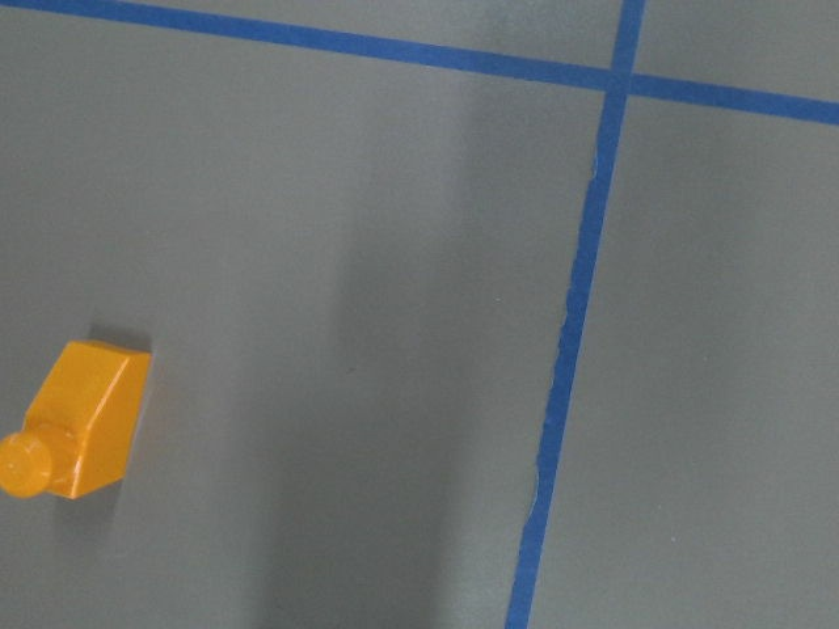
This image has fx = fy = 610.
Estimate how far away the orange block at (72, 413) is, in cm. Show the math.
Real size ≈ 6.8 cm
Edge pixels: (54, 493), (89, 341)
Size in pixels = √((89 - 54)² + (493 - 341)²) = 156 px
Distance = focal length × real size / size in pixels = 610 × 6.8 / 156 = 26.6 cm
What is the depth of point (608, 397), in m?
0.277
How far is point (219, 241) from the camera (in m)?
0.294
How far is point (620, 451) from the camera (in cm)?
27.7
